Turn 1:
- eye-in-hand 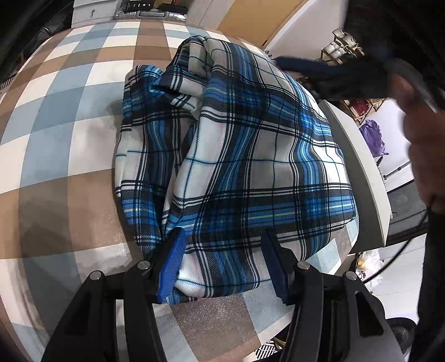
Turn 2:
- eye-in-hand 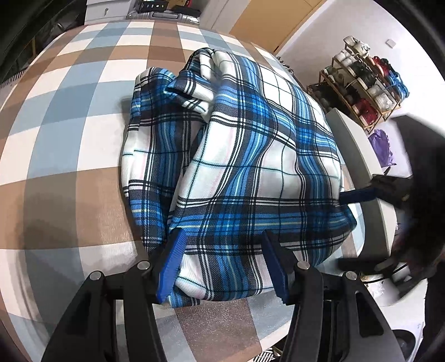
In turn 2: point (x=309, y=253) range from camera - 13 cm.
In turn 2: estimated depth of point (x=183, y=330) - 10 cm.
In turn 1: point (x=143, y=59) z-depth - 17 cm.
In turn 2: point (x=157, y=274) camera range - 7 cm.
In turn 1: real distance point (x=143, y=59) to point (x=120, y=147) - 17 cm.
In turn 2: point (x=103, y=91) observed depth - 13 cm.
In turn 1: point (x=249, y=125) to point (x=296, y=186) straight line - 6 cm.
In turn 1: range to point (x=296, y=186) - 13 cm.
